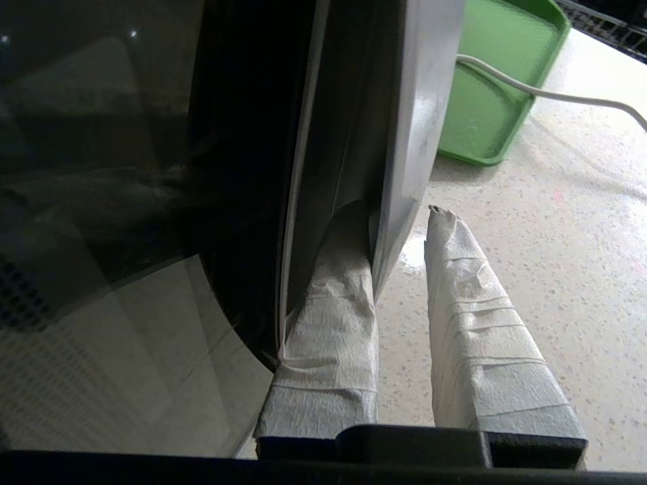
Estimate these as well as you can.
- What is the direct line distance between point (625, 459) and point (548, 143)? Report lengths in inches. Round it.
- About 10 in.
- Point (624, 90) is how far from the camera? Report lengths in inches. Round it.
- About 18 in.
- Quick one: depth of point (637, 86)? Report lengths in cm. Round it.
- About 46 cm.
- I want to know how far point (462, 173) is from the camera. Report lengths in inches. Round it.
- About 13 in.
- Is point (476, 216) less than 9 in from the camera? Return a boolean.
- False
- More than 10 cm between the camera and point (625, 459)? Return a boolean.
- True
